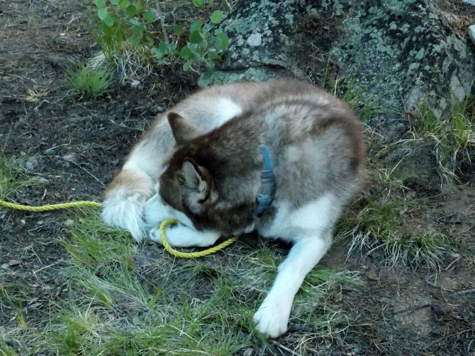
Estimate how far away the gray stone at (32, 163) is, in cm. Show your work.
Edge pixels: (32, 156), (32, 170)
Actual size ≈ 11.1 cm
Size in pixels = 170 - 156 = 14 px
Focal length ≈ 480 px
Depth = focal length * actual size / size in pixels = 480 * 11.1 / 14 = 380.6 cm
